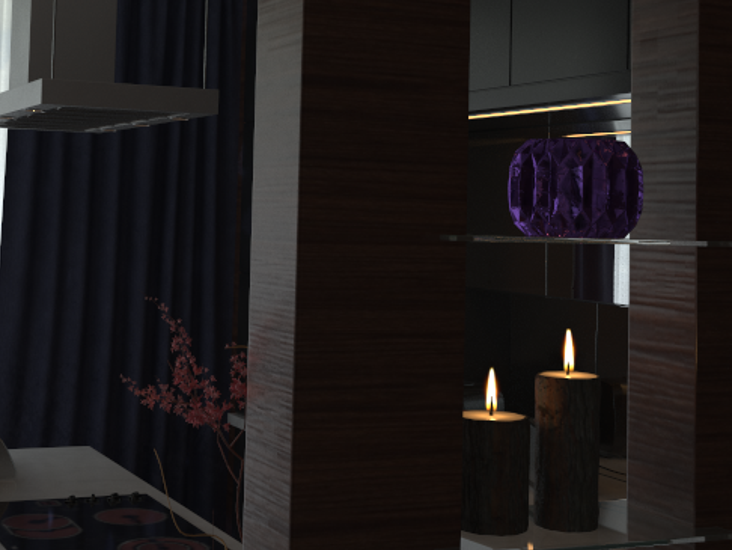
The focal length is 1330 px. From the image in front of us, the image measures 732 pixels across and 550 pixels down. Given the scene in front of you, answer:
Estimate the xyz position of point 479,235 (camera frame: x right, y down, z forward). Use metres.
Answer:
(0.11, -0.04, 1.26)

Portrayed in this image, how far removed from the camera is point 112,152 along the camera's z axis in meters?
5.13

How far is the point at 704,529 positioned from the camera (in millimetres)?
1417

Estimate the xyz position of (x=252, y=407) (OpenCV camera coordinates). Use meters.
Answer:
(-0.11, 0.13, 1.29)

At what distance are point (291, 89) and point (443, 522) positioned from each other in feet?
1.40

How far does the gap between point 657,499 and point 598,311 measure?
2.97 m

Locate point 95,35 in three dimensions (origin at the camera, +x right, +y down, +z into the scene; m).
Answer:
(-0.76, -0.67, 3.66)

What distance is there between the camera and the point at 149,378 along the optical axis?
5329 mm

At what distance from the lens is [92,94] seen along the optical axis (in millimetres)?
3087

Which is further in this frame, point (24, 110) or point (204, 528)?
point (204, 528)

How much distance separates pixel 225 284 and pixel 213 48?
96cm

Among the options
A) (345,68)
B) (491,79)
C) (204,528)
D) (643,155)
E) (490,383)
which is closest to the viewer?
(345,68)

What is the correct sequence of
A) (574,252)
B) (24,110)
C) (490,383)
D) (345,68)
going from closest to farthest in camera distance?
(345,68) < (490,383) < (24,110) < (574,252)

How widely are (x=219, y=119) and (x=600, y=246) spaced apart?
1924mm

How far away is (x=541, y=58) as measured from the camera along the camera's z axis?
3500 mm

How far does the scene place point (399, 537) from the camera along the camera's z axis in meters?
1.26

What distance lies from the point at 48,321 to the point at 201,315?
644 millimetres

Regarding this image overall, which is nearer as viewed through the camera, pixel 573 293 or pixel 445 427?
pixel 445 427

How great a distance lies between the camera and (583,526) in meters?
1.37

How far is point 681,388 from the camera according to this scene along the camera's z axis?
1.43 meters

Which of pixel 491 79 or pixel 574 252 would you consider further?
pixel 574 252

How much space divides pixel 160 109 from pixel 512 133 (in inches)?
64.6

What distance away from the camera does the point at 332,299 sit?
4.00 feet
